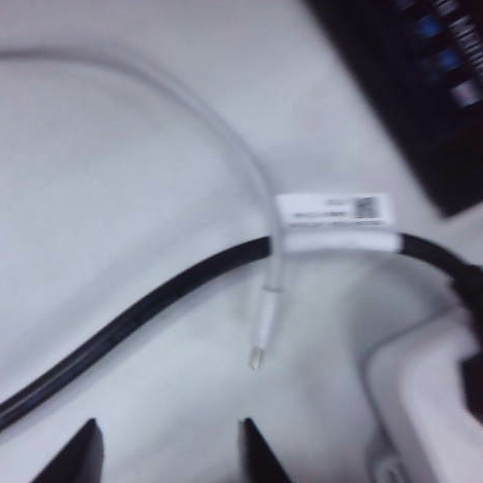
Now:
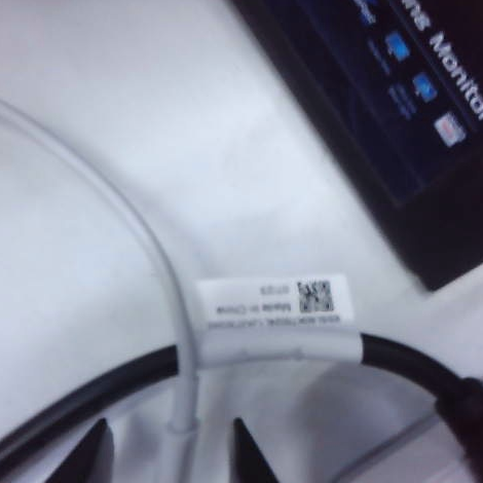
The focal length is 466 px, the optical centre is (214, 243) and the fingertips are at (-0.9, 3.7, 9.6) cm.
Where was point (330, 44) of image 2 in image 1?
[375, 24]
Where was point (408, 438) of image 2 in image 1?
[428, 320]
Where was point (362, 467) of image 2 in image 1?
[393, 338]
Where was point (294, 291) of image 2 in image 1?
[351, 203]
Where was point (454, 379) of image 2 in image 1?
[463, 265]
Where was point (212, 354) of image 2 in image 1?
[294, 243]
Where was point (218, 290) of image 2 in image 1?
[295, 201]
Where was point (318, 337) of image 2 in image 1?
[369, 233]
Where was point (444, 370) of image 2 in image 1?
[456, 259]
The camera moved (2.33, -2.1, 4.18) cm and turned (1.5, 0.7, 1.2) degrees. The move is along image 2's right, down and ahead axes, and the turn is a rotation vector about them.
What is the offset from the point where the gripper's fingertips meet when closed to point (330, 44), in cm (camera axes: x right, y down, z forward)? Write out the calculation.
Same point in image 1: (375, 24)
Lens distortion: small
Corrected for the turn = (375, 24) rotated by (-1.5, -0.7, -1.2) degrees = (362, 36)
Shift in x = 362 − 330 = 32 px
Pixels from centre = 362 − 214 = 148 px
Depth = (focal length × move right − pixels from centre × move ahead) ÷ shift = (466 × 2.33 − 148 × 4.18) ÷ 32 = (1085.78 − 618.64) ÷ 32 = 467.14 ÷ 32 = 14.6 cm
Right of the camera = (x − centre x) × depth ÷ focal length = (330 − 214) × 14.6 ÷ 466 = 3.6 cm
Down from the camera = (y − centre y) × depth ÷ focal length = (44 − 243) × 14.6 ÷ 466 = -6.2 cm
Offset = (right, down, depth) − fingertips = (3.6, -6.2, 14.6) − (-0.9, 3.7, 9.6) = (4.5, -9.9, 5.0) cm
Would closing now pinch that exact spot? no
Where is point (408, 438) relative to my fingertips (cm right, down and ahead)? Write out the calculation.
Same point in image 1: (428, 320)
Lens distortion: small
Corrected for the turn = (428, 320) rotated by (-1.5, -0.7, -1.2) degrees = (424, 328)
Shift in y = 328 − 438 = -110 px
Pixels from centre = 328 − 243 = 85 px
Depth = (focal length × move down − pixels from centre × move ahead) ÷ shift = (466 × (-2.1) − 85 × 4.18) ÷ (-110) = (-978.6 − 355.3) ÷ (-110) = -1333.9 ÷ (-110) = 12.1 cm
Right of the camera = (x − centre x) × depth ÷ focal length = (408 − 214) × 12.1 ÷ 466 = 5.0 cm
Down from the camera = (y − centre y) × depth ÷ focal length = (438 − 243) × 12.1 ÷ 466 = 5.1 cm
Offset = (right, down, depth) − fingertips = (5.0, 5.1, 12.1) − (-0.9, 3.7, 9.6) = (5.9, 1.4, 2.5) cm
Would closing now pinch that exact spot? no
